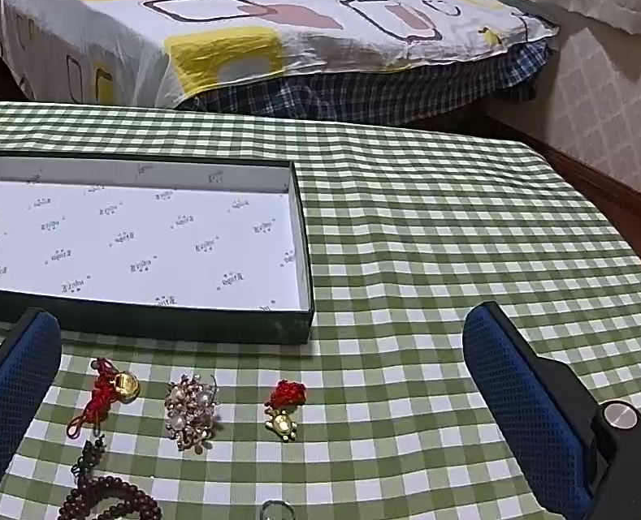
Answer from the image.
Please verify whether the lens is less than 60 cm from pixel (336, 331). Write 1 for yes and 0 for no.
1
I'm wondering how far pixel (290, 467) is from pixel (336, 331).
approximately 12.0 cm
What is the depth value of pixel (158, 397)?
approximately 30.2 cm
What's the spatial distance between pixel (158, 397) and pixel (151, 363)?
approximately 2.9 cm
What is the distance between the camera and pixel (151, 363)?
approximately 32.1 cm
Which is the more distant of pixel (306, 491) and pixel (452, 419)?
pixel (452, 419)
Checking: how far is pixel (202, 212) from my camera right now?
approximately 45.9 cm
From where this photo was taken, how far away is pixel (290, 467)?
approximately 27.7 cm
